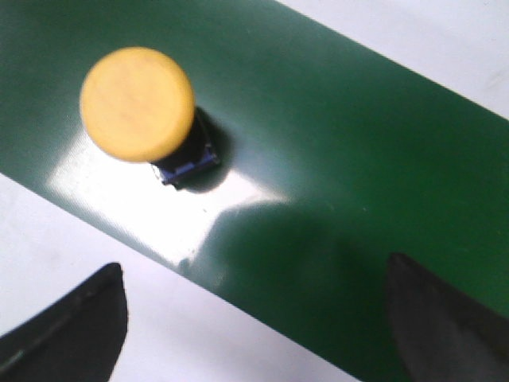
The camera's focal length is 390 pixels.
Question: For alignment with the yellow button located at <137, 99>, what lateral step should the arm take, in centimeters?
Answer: 3.8 cm to the left

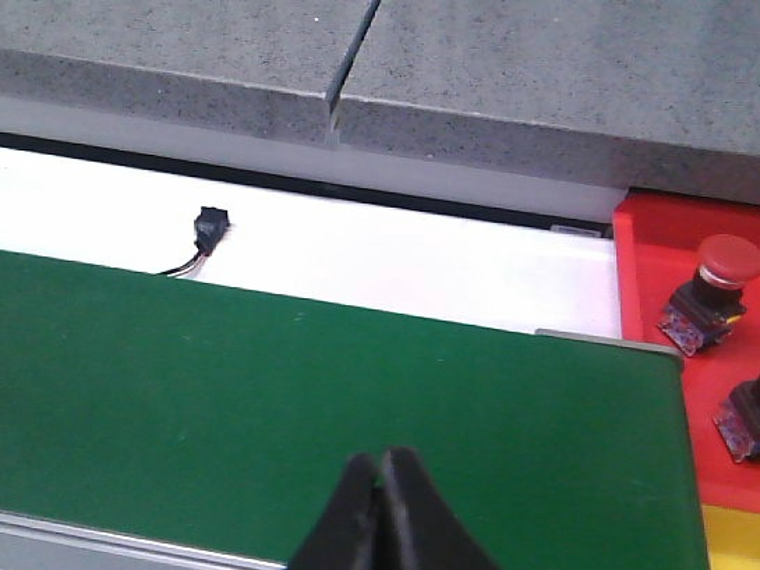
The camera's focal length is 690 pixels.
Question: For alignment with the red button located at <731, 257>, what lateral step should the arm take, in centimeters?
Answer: 20.3 cm to the right

